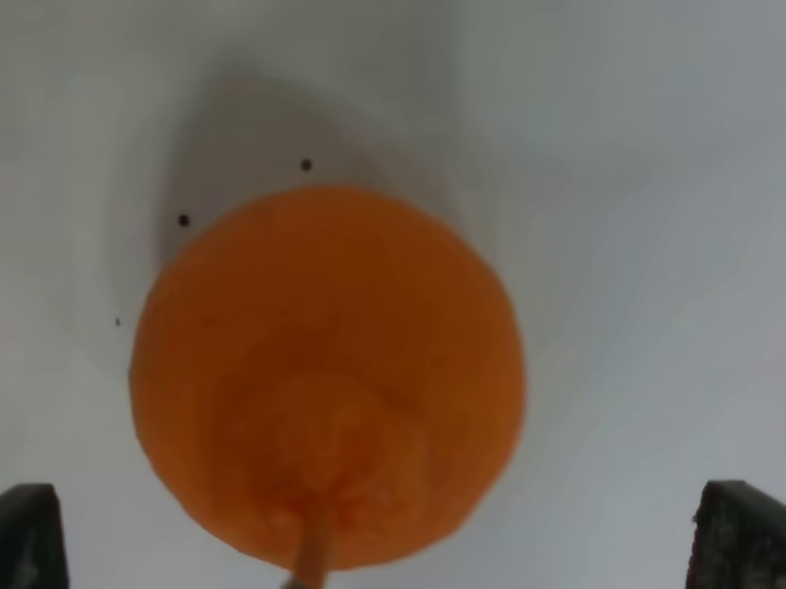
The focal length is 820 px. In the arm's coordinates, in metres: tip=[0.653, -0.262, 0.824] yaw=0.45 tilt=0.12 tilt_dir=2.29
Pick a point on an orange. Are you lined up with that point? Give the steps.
Orange: at (328, 376)
Where the gripper would land: (376, 488)
Gap right in the picture ≈ -0.008 m
Gap up in the picture ≈ 0.016 m
Picture right, in the arm's axes = (cos(yaw), sin(yaw)) = (cos(0.45), sin(0.45)) = (0.900, 0.435)
Picture up, in the arm's axes = (-sin(yaw), cos(yaw)) = (-0.435, 0.900)
Move = gap right × picture right + gap up × picture up = -0.008 × (0.900, 0.435) + 0.016 × (-0.435, 0.900) = (-0.014, 0.011) m
Goal = tip + move = (0.653, -0.262) + (-0.014, 0.011) = (0.639, -0.251) m
Distance to move = √((-0.014)² + 0.011²) = 0.018 m
Lined up (within 0.02 m)? 0.018 < 0.02, so yes
